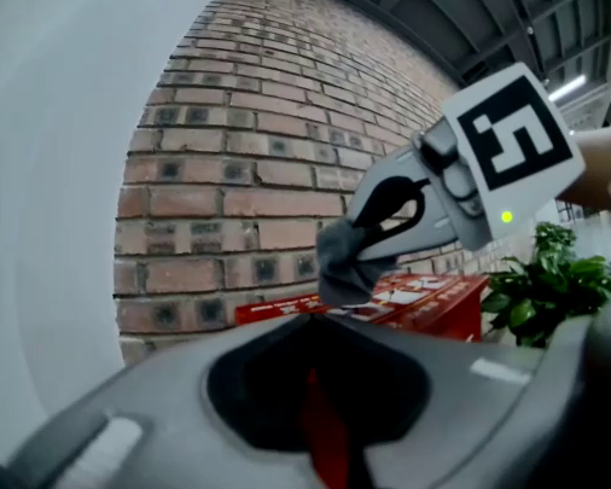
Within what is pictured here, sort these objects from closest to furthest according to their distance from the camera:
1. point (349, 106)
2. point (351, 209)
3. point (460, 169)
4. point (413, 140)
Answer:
point (460, 169) < point (413, 140) < point (351, 209) < point (349, 106)

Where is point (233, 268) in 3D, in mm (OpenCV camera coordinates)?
(-113, 40, 278)

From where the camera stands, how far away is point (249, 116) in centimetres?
31.1

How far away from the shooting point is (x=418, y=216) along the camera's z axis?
0.450 ft

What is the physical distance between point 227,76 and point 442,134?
465 mm

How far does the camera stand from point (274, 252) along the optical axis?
30.7 cm

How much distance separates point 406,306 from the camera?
199mm

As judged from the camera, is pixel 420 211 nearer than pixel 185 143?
Yes

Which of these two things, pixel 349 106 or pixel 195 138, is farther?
pixel 349 106

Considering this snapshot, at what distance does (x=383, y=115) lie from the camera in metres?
0.49

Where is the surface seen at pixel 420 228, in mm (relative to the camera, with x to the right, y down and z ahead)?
(91, -11, 130)

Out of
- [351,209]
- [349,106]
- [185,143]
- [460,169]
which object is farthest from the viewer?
[349,106]

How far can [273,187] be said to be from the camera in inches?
12.50

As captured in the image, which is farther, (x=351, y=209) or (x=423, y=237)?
(x=351, y=209)

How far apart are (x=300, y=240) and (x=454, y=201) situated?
25.1 centimetres

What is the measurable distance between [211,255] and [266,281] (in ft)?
0.32

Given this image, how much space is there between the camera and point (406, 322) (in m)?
0.16

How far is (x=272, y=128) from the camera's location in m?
0.33

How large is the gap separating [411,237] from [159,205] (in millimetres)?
337

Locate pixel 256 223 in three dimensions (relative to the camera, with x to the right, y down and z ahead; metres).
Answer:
(-0.082, -0.034, 0.299)

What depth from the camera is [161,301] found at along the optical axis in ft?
0.75

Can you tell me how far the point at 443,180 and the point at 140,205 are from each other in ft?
1.25

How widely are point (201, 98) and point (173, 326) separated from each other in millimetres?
426
